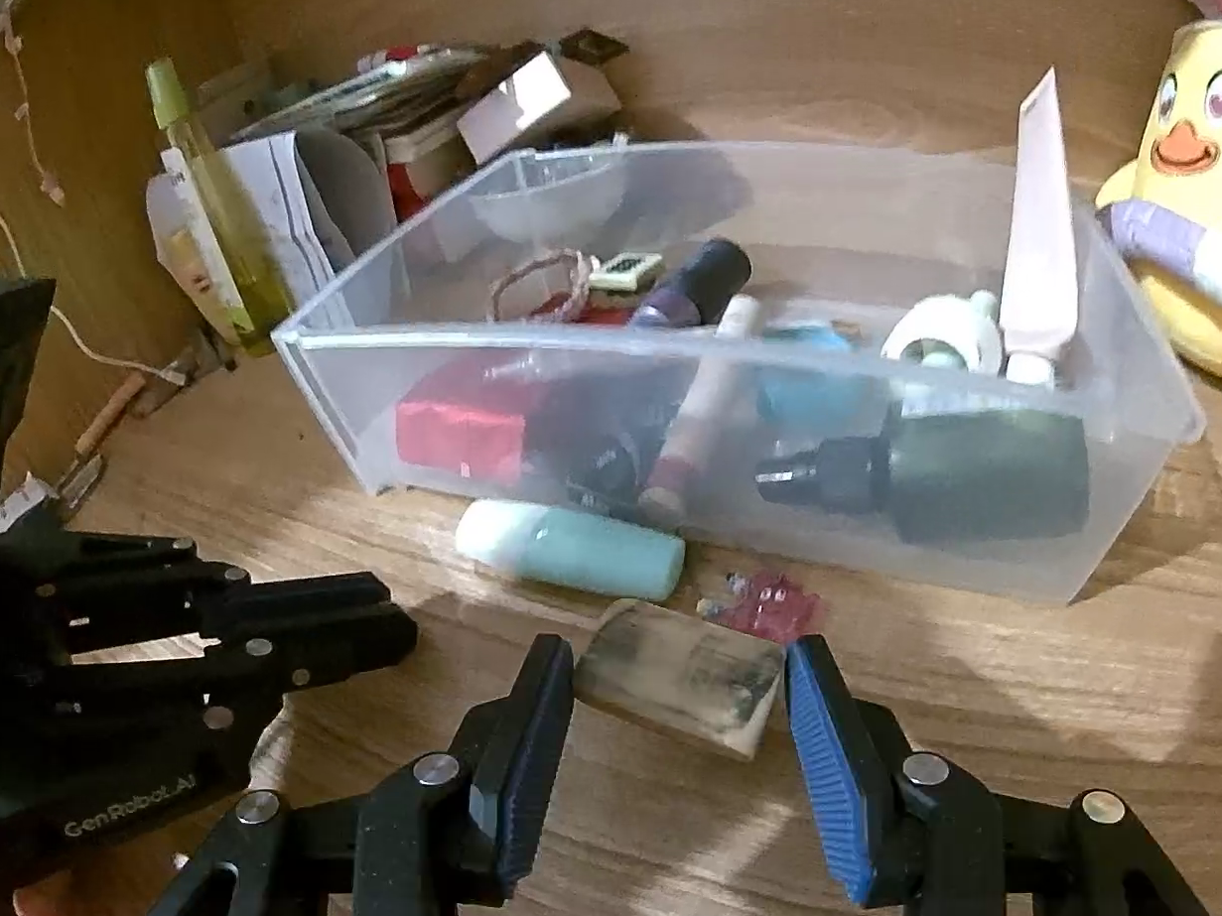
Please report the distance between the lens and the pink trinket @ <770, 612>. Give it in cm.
I'd estimate 16.2 centimeters.

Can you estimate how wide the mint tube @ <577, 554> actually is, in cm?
Probably around 2.4 centimeters.

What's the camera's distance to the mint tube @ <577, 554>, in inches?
Around 6.8 inches.

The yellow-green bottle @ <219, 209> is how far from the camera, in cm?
Looks like 26.5 centimeters.

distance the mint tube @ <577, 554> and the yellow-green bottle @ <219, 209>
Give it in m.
0.327 meters or so.

